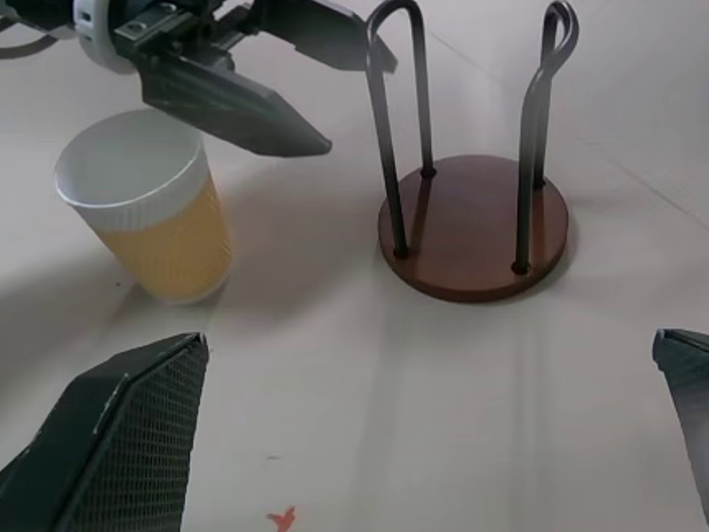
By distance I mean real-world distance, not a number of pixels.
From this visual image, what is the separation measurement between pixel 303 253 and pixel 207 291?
57 millimetres

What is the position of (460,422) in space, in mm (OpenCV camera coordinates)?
(48, 71, 291)

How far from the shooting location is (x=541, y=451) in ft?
0.910

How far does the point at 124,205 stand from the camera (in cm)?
29.3

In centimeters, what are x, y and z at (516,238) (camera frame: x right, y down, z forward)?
(8.6, -1.4, 34.7)

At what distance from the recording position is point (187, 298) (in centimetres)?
35.6

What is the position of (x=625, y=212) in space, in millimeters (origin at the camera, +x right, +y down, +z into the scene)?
(150, -29, 357)

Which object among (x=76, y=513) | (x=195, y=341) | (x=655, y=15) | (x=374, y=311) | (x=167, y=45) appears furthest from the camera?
(x=655, y=15)

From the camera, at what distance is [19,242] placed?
0.415 metres

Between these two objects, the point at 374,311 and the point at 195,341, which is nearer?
the point at 195,341

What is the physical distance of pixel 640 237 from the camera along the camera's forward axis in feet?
1.132

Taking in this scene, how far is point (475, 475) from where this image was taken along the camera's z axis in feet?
0.900

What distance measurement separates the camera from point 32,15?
0.984 ft

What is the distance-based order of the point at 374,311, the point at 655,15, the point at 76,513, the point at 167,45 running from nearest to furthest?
1. the point at 76,513
2. the point at 167,45
3. the point at 374,311
4. the point at 655,15

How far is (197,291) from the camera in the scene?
354 mm

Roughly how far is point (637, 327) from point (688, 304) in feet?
0.097

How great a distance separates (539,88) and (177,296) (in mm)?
211

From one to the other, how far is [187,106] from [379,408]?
15.8 centimetres

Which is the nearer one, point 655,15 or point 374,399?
point 374,399

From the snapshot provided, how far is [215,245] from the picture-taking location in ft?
1.138

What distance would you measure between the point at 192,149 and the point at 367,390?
0.485 feet

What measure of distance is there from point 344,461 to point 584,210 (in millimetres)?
192

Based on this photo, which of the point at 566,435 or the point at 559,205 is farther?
the point at 559,205
